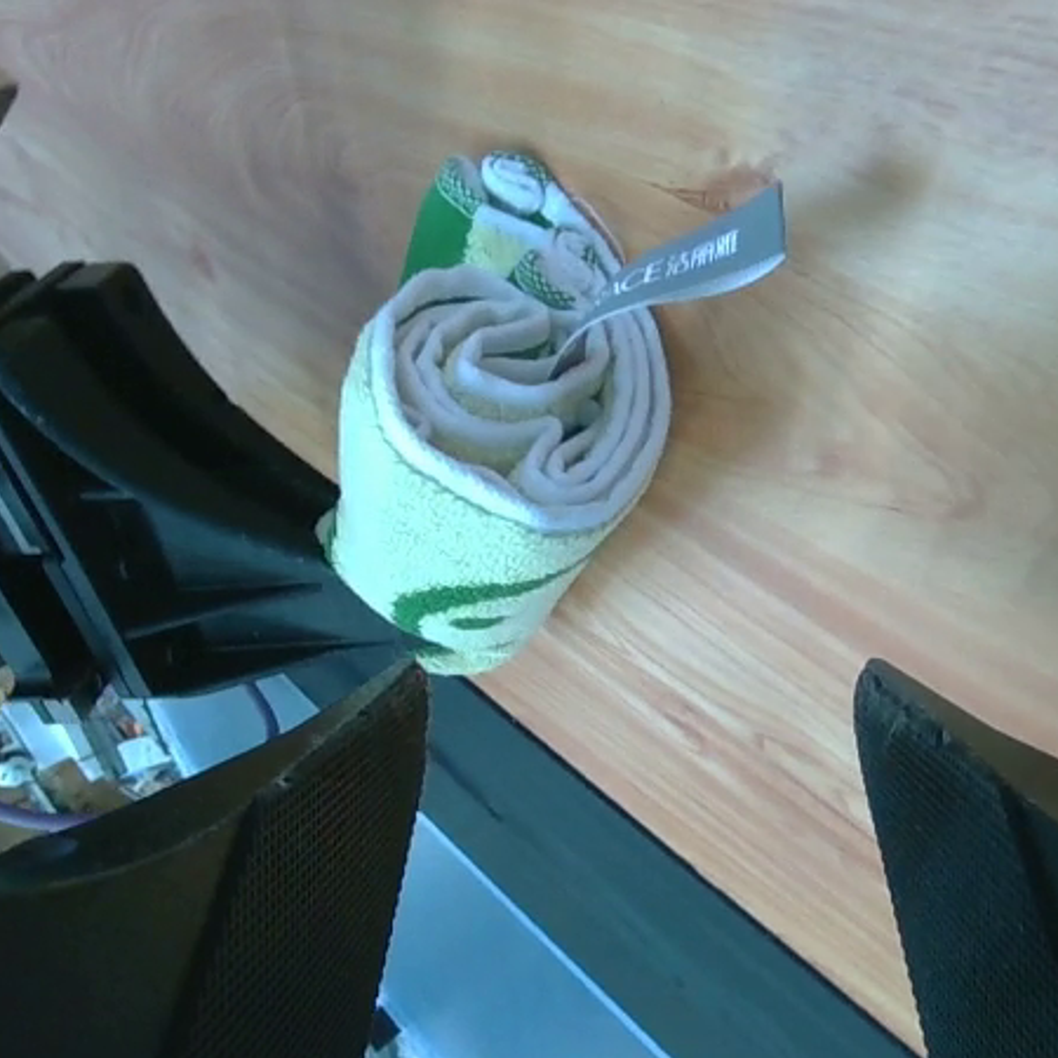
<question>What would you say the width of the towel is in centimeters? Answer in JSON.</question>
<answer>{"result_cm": 6}</answer>
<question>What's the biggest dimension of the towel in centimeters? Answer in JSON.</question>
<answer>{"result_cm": 10}</answer>
